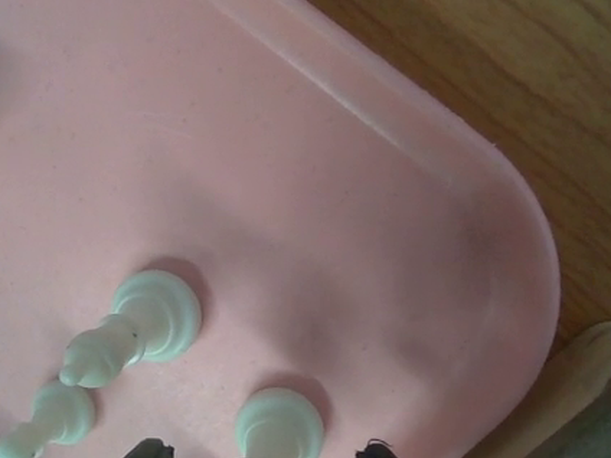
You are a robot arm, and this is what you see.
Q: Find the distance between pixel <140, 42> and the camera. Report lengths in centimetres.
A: About 11.1 cm
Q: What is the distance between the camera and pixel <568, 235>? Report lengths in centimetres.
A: About 10.5 cm
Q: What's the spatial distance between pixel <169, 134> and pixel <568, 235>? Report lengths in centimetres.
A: About 7.8 cm
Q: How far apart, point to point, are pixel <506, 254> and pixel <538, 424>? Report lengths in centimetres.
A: About 2.9 cm
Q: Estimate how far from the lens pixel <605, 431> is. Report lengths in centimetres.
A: About 8.6 cm
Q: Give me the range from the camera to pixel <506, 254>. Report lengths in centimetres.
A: About 10.1 cm
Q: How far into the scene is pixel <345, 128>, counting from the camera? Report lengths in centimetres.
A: About 10.6 cm
